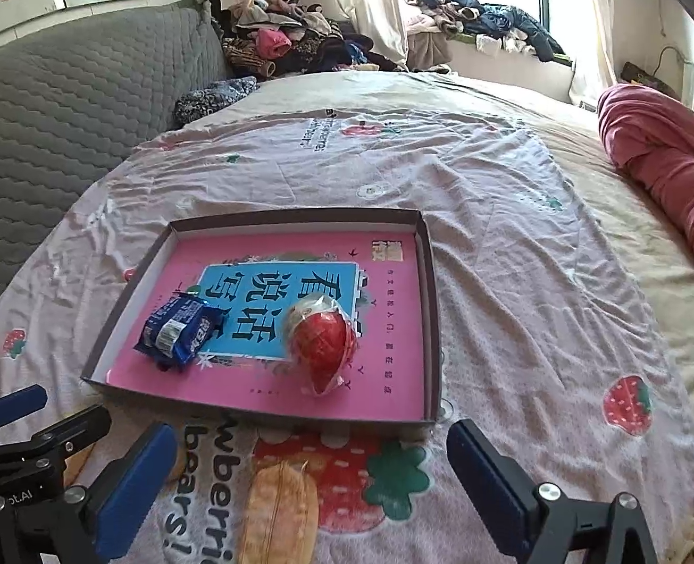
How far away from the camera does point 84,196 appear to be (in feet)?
1.771

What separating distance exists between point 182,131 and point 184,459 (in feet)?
2.599

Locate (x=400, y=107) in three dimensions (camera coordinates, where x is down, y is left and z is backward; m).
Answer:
(-0.441, -0.140, -0.732)

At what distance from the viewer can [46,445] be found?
0.084 m

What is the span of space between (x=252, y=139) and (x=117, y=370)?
20.35 inches

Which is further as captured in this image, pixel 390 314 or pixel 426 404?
pixel 390 314

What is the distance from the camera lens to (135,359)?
10.23 inches

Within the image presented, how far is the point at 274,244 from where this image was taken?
35.8 cm

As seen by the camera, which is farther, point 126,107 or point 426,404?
point 126,107

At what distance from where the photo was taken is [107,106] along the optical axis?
26.42 inches

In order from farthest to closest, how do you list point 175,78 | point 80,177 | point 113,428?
point 175,78 > point 80,177 > point 113,428

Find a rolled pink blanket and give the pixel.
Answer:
[663, 170]

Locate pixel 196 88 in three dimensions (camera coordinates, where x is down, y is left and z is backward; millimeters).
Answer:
(-824, 580, -1069)

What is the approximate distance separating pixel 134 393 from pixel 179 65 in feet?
4.255

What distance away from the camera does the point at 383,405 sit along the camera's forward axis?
0.220 meters

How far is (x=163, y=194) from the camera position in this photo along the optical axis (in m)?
0.479

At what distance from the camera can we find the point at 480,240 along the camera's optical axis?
340 mm

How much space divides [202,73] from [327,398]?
1.454m
